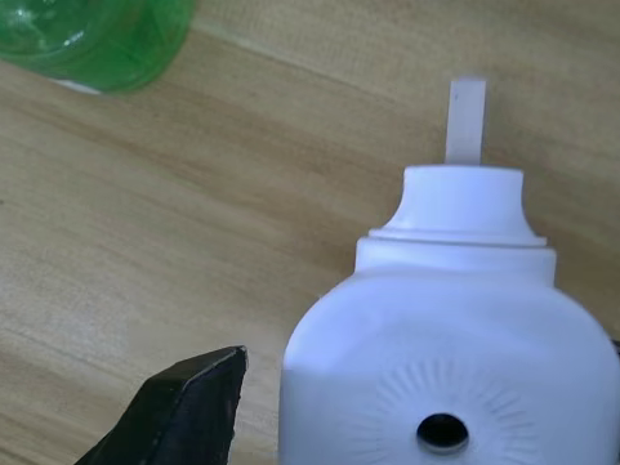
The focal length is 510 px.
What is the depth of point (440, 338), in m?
0.079
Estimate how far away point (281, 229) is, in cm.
12.2
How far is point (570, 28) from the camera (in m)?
0.107
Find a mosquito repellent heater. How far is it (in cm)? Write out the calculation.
Location: (447, 452)
Edge pixels: (301, 320), (617, 357)
Span in pixels = sqrt((617 - 301)^2 + (357 - 320)^2) = 318 px
Actual span: about 5.1 cm
Depth = focal length * actual span / span in pixels = 510 * 5.1 / 318 = 8.2 cm
